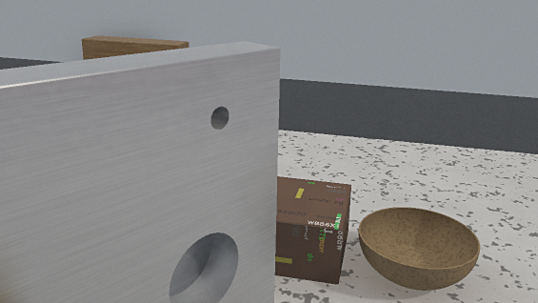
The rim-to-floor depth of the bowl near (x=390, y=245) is 25 mm.
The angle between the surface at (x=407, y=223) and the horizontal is 66°.
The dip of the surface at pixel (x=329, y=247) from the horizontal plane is 90°.
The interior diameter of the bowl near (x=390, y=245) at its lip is 79 mm.
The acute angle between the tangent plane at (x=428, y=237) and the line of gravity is 41°.
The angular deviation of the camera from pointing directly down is 69°.
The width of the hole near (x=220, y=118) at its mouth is 11 mm.
